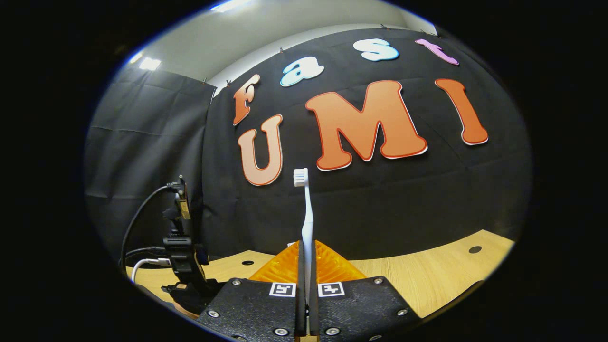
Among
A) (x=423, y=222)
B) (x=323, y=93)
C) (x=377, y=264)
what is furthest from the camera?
(x=323, y=93)

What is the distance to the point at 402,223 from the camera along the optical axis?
1.282 ft

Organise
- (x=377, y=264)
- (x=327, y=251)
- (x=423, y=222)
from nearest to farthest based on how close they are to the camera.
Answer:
(x=327, y=251), (x=423, y=222), (x=377, y=264)

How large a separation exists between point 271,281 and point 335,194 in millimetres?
447

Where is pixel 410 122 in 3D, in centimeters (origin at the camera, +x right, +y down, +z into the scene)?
(31.9, -18.4, 35.9)

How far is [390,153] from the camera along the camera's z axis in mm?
402

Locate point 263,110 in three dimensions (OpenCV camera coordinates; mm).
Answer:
(-215, -371, 692)

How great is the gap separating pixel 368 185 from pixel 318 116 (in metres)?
0.323

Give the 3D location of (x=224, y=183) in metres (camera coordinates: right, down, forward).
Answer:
(-0.486, 0.053, 0.821)

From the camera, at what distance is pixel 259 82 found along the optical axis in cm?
74.3

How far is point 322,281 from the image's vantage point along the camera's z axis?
2.85 inches

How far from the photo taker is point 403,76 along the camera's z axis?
35.3 cm

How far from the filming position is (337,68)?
49.1 cm

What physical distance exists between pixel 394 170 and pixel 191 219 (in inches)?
41.55

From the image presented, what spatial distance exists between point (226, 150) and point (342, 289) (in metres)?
0.981

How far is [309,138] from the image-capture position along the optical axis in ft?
1.775

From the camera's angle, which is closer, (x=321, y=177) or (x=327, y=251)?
(x=327, y=251)

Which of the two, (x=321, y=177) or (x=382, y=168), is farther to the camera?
(x=321, y=177)

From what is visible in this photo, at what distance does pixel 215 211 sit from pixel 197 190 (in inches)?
7.66

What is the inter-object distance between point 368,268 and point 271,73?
3.796ft

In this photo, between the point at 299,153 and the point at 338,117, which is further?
the point at 299,153

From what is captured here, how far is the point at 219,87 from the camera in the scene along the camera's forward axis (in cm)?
102.3

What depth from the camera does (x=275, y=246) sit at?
2.121 ft
